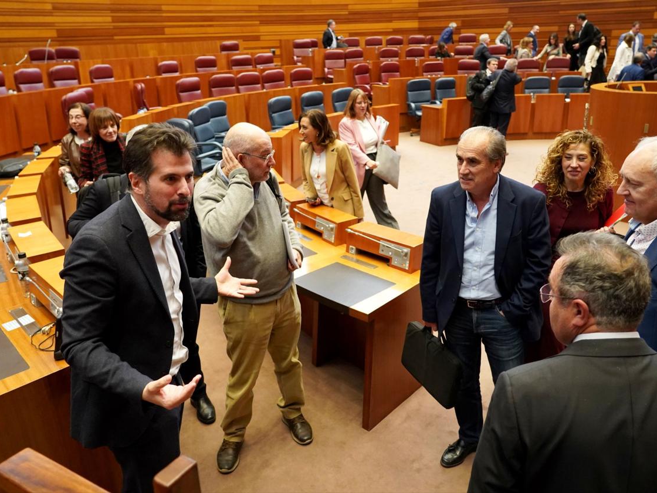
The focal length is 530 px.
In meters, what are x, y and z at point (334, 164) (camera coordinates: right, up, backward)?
(0.04, 0.57, -3.64)

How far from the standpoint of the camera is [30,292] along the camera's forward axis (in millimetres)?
2376

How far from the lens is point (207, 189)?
2091 mm

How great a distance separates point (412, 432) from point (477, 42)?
13.6 metres

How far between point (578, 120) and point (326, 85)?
14.2 ft

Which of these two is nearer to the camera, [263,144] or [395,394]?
[263,144]

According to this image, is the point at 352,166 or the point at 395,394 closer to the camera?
the point at 395,394

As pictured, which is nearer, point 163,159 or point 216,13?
point 163,159

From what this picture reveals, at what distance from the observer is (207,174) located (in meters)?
2.19

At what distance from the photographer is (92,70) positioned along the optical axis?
824cm

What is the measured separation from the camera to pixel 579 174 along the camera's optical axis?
231 centimetres

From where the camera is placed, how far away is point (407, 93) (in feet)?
30.1

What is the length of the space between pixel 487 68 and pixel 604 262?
30.1 feet

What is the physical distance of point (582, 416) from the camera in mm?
1048

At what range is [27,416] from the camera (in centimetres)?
185

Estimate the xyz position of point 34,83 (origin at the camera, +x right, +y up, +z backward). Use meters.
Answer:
(-4.33, 2.41, -7.76)

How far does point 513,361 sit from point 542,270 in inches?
15.4

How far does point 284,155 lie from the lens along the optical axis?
5.85 m

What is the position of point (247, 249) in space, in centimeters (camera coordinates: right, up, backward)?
(-32, -1, -209)

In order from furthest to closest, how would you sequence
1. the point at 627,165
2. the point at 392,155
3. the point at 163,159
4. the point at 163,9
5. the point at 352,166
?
1. the point at 163,9
2. the point at 392,155
3. the point at 352,166
4. the point at 627,165
5. the point at 163,159

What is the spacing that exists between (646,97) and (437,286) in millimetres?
4354

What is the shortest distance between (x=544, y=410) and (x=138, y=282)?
3.45 ft

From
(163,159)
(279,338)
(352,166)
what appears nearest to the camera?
(163,159)
